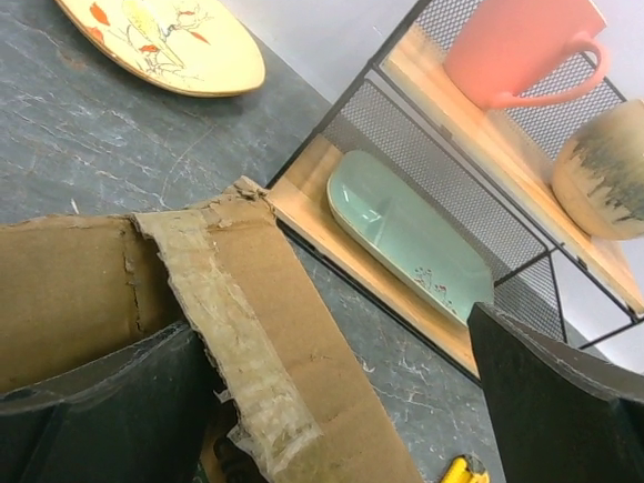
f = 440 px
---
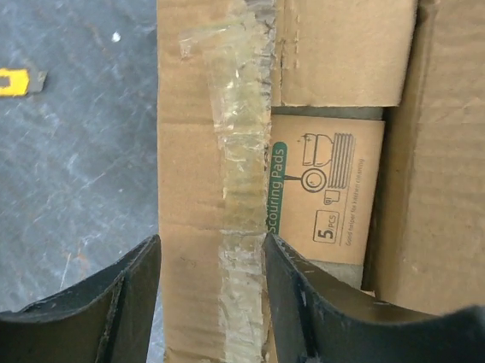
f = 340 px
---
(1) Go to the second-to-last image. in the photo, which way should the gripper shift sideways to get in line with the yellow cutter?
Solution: Right
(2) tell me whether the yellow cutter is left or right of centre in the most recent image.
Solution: Left
